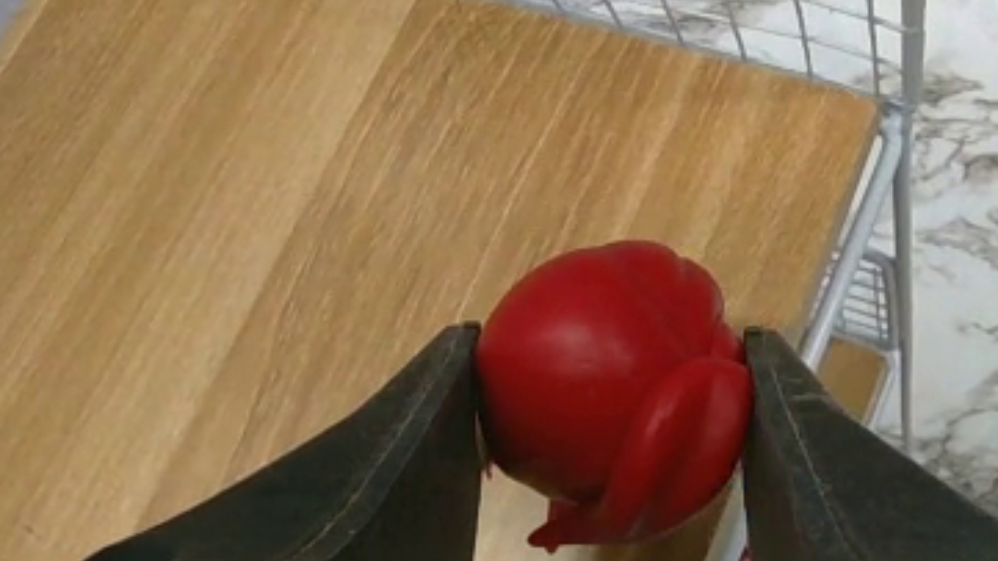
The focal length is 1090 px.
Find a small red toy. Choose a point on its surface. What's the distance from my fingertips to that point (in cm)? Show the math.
Where the fingertips would meet: pixel (616, 351), depth ≈ 14.9 cm
Small red toy: pixel (615, 379), depth ≈ 12.4 cm
Forward = object depth - fingertip depth = 12.4 - 14.9 = -2.5 cm
Right of the fingertips ≈ 0.1 cm
Down from the fingertips ≈ 0.0 cm
Straight-line distance = √(forward² + right² + down²) = √((-2.5)² + 0.1² + 0.0²) = 2.5 cm
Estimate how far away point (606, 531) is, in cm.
12.8
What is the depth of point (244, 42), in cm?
22.2
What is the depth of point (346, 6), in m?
0.219
